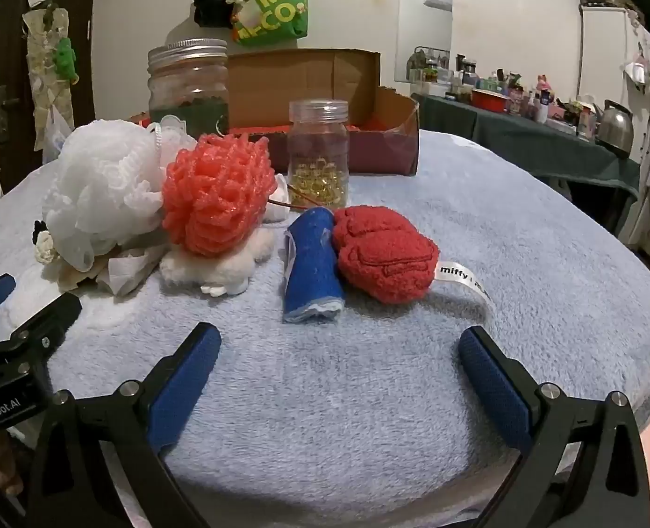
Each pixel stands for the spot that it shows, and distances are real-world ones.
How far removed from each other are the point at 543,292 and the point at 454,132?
0.914 metres

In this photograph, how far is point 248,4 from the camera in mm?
812

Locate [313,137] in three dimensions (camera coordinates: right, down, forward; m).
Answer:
(-0.008, -0.080, 0.170)

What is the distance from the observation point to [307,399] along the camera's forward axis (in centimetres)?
9.0

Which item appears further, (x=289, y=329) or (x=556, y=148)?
(x=556, y=148)

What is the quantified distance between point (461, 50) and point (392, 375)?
1.645 metres

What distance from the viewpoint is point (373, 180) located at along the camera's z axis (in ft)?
0.816

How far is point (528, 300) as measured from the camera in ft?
0.401

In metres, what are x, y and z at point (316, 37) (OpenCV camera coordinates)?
(-0.055, -1.070, 1.064)

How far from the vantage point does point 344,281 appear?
0.450ft

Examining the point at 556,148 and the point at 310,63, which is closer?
the point at 310,63

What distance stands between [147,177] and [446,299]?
153 mm

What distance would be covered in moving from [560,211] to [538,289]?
0.158 metres

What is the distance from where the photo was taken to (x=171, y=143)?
11.6 cm

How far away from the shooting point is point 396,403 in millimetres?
88

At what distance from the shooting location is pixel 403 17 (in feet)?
3.224

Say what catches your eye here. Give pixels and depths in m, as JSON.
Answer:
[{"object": "rolled blue cloth", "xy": [313, 265], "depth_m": 0.128}, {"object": "red plush", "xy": [382, 256], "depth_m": 0.114}]

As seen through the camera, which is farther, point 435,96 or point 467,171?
point 435,96
